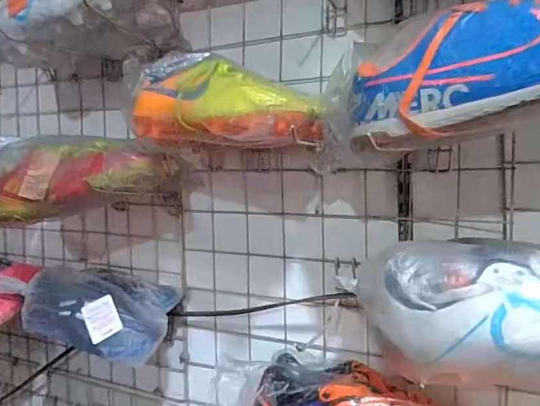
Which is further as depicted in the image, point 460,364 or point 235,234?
point 235,234

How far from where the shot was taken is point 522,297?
0.327 m

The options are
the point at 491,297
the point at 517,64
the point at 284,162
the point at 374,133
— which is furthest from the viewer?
the point at 284,162

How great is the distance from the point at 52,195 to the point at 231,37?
0.317 meters

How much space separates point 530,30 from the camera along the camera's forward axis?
300mm

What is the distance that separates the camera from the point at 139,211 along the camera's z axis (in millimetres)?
697

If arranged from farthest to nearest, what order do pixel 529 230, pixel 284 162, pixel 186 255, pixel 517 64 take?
pixel 186 255, pixel 284 162, pixel 529 230, pixel 517 64

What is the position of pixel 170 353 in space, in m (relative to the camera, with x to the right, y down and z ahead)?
(-0.159, 0.239, 0.699)

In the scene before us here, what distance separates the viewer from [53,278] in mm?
602

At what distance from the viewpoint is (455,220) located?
0.514 metres

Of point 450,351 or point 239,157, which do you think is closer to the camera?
point 450,351

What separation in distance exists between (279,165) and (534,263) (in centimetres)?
33.5

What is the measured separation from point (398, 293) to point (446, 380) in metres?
0.084

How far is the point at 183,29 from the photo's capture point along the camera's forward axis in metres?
0.635

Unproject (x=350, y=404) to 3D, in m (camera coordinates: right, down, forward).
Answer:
(0.074, 0.185, 0.409)

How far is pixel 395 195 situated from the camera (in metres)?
0.544

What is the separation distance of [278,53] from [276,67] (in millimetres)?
19

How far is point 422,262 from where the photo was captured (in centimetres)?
36.3

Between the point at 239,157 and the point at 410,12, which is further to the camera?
the point at 239,157

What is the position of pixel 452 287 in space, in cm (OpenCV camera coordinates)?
(14.2, 6.5, 34.5)

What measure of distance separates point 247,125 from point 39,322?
0.423 metres

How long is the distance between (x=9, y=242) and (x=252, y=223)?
505 mm

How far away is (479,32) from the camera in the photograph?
319 millimetres
